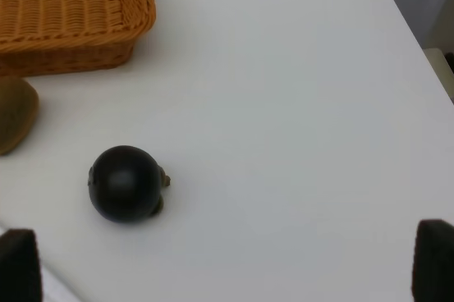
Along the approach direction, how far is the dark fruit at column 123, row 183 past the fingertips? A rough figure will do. around 9 in
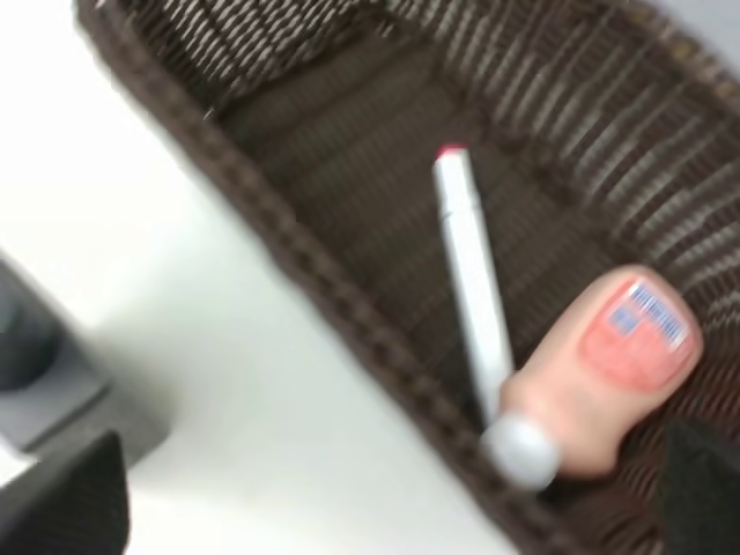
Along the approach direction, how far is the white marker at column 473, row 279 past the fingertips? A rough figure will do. around 8 in
